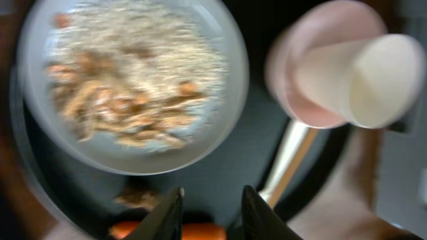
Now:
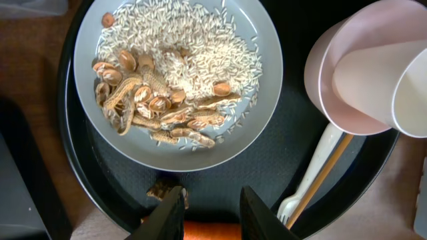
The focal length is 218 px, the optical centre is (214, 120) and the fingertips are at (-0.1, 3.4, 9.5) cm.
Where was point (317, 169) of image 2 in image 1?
[284, 163]
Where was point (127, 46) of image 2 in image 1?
[86, 47]
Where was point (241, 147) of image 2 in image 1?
[211, 146]
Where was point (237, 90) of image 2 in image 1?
[204, 89]
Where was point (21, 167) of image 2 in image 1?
out of view
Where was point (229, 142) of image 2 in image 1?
[199, 141]
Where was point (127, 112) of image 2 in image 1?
[90, 116]
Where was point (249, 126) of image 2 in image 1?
[219, 124]
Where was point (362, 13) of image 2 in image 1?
[315, 13]
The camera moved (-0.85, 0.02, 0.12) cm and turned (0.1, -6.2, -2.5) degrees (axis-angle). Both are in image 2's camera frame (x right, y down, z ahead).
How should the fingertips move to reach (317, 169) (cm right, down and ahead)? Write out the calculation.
In image 1: (284, 163)
Lens distortion: small
With the camera's turn undone = (284, 163) rotated by (-0.1, 6.2, 2.5) degrees = (309, 169)
Parallax in x = 309 - 317 = -8 px, too small to triangulate
Depth ~ 26.3 cm
Right of the camera ~ 12.6 cm
Down from the camera ~ 6.0 cm
From the fingertips = (right, down, depth) - fingertips = (12.6, 6.0, 26.3) - (-0.1, 3.4, 9.5) = (12.7, 2.6, 16.8) cm
Would the fingertips close on that exact spot? no
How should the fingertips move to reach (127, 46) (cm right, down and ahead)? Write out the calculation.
In image 1: (86, 47)
Lens distortion: small
With the camera's turn undone = (86, 47) rotated by (-0.1, 6.2, 2.5) degrees = (119, 47)
Parallax in x = 119 - 127 = -8 px, too small to triangulate
Depth ~ 19.1 cm
Right of the camera = (x - centre x) * depth / focal length = (127 - 214) * 19.1 / 218 = -7.6 cm
Down from the camera = (y - centre y) * depth / focal length = (46 - 120) * 19.1 / 218 = -6.5 cm
From the fingertips = (right, down, depth) - fingertips = (-7.6, -6.5, 19.1) - (-0.1, 3.4, 9.5) = (-7.5, -9.9, 9.6) cm
Would the fingertips close on that exact spot? no
